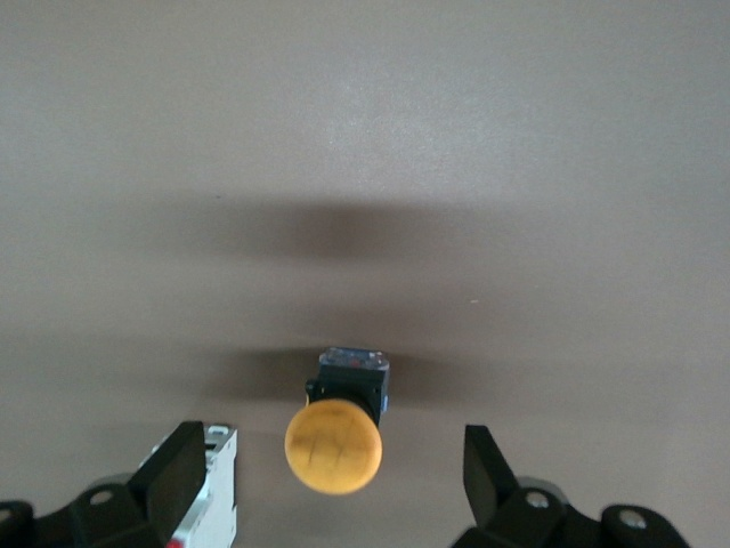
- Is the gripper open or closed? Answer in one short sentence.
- The gripper is open.
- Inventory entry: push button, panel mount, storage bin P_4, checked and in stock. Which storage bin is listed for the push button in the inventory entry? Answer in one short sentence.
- The push button is listed in storage bin P_4.
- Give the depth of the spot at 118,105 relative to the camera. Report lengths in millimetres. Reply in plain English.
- The spot at 118,105 sits about 225 millimeters away.
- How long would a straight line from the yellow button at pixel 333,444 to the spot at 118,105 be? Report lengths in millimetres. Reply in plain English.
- The distance is about 199 millimeters.
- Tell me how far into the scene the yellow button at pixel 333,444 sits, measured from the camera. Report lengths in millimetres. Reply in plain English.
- That's 171 millimeters.
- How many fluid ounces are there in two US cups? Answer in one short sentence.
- Two US cups are 16 US fluid ounces.
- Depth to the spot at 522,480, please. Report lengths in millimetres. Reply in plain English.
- Looks like 267 millimeters.
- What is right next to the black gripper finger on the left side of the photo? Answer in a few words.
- A white device with a red part
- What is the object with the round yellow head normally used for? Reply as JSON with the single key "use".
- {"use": "pressing to switch or signal electrical equipment"}
